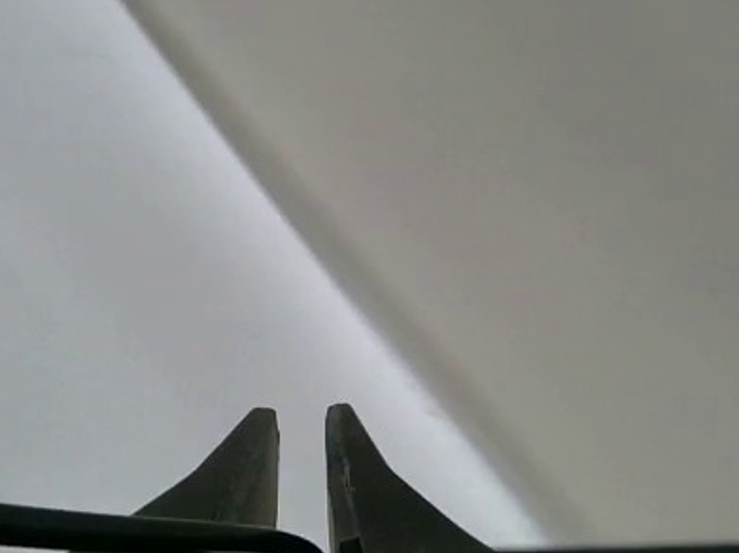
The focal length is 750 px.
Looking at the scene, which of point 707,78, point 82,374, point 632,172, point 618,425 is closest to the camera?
point 707,78

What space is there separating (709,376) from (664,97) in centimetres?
16.5

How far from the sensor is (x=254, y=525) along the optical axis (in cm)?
10.2

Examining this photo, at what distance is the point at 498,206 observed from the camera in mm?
479

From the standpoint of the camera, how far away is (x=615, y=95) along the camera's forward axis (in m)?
0.397

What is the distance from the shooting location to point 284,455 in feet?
1.615

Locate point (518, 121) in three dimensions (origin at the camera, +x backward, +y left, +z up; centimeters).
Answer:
(-44.1, -8.5, 8.8)

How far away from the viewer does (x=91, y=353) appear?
461 mm

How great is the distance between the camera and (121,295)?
48.8 centimetres

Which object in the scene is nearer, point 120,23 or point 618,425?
point 618,425

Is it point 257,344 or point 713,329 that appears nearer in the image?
point 713,329

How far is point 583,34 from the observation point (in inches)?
15.50

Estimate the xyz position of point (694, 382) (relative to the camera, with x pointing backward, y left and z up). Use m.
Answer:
(-0.445, -0.191, -0.063)

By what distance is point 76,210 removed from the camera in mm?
499

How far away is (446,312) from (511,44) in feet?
0.666

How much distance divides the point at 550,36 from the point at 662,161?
8.7cm

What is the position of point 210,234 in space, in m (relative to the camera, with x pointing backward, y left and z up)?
(-0.541, 0.116, 0.030)

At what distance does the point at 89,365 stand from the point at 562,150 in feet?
1.022

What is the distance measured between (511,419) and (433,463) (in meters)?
0.068

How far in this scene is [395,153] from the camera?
20.19 inches

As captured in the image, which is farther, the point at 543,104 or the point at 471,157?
the point at 471,157

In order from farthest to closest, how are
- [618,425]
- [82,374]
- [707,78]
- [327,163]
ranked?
[327,163] > [618,425] > [82,374] > [707,78]

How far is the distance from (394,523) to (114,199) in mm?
476
